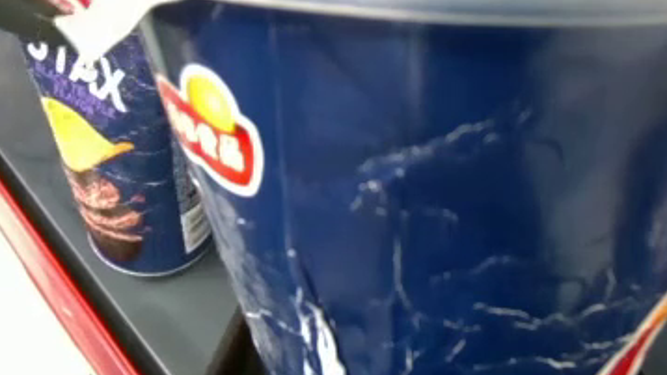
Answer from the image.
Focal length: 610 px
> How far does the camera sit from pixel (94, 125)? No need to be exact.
I'd estimate 26cm.
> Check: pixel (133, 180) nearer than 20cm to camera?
No.
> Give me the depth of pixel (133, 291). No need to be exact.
33cm from the camera.
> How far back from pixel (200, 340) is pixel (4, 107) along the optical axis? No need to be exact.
The gap is 14cm.
